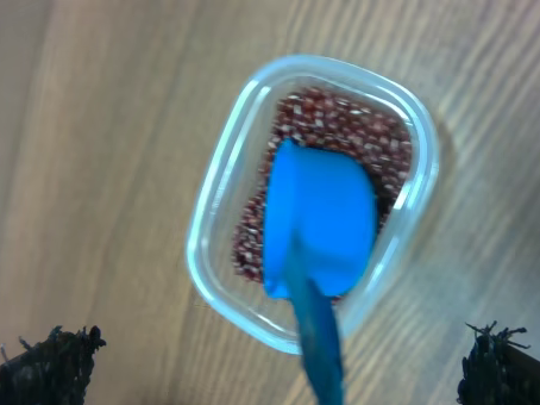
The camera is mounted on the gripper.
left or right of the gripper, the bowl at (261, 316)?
left
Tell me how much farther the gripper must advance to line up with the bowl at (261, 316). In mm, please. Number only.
116
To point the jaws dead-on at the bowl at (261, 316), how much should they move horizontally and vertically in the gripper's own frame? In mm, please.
left by 14, down by 85
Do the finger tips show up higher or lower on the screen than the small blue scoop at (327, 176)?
lower
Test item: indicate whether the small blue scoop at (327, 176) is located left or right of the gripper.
right
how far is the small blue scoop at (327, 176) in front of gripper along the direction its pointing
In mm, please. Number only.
125
